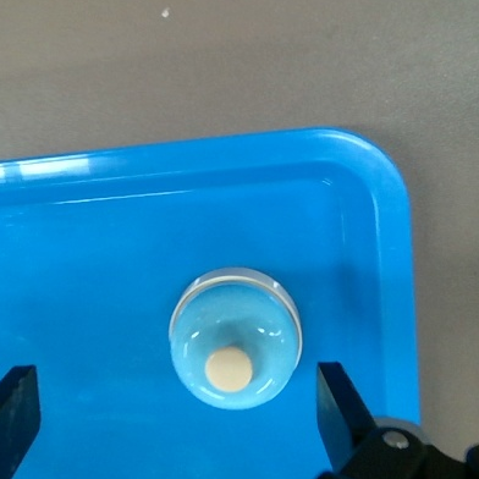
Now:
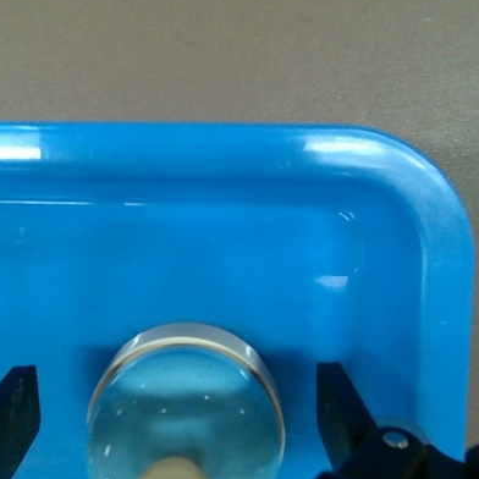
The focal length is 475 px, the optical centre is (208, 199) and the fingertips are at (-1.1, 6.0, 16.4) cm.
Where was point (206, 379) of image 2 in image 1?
[243, 300]
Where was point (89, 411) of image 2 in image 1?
[170, 329]
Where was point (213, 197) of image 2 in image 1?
[234, 181]
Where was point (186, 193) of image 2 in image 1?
[214, 181]
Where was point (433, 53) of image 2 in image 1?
[381, 61]
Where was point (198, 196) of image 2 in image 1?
[223, 181]
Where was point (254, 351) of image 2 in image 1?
[273, 279]
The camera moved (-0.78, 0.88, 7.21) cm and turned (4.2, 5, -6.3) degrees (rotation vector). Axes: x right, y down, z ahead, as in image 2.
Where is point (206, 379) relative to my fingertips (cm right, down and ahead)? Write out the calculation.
Same point in image 1: (243, 300)
Lens distortion: small
Corrected for the turn = (243, 300) rotated by (-4.2, -5, 6.3) degrees = (188, 338)
Disparity in y = 338 - 379 = -41 px
Pixels from centre = 338 - 199 = 139 px
Depth = (focal length · move down - pixels from centre · move ahead) / disparity = (475 · 0.88 - 139 · 7.21) / (-41) = (418 - 1002.19) / (-41) = -584.19 / (-41) = 14.2 cm
Right of the camera = (x - centre x) · depth / focal length = (206 - 208) · 14.2 / 475 = -0.1 cm
Down from the camera = (y - centre y) · depth / focal length = (379 - 199) · 14.2 / 475 = 5.4 cm
Offset = (right, down, depth) - fingertips = (-0.1, 5.4, 14.2) - (-1.1, 6.0, 16.4) = (1.0, -0.6, -2.2) cm
Is that point where the fingertips would close? yes
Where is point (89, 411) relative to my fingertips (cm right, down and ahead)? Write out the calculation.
Same point in image 1: (170, 329)
Lens distortion: small
Corrected for the turn = (170, 329) rotated by (-4.2, -5, 6.3) degrees = (110, 362)
Disparity in y = 362 - 411 = -49 px
Pixels from centre = 362 - 199 = 163 px
Depth = (focal length · move down - pixels from centre · move ahead) / disparity = (475 · 0.88 - 163 · 7.21) / (-49) = (418 - 1175.23) / (-49) = -757.23 / (-49) = 15.5 cm
Right of the camera = (x - centre x) · depth / focal length = (89 - 208) · 15.5 / 475 = -3.9 cm
Down from the camera = (y - centre y) · depth / focal length = (411 - 199) · 15.5 / 475 = 6.9 cm
Offset = (right, down, depth) - fingertips = (-3.9, 6.9, 15.5) - (-1.1, 6.0, 16.4) = (-2.8, 0.9, -0.9) cm
Is that point where the fingertips would close? maybe
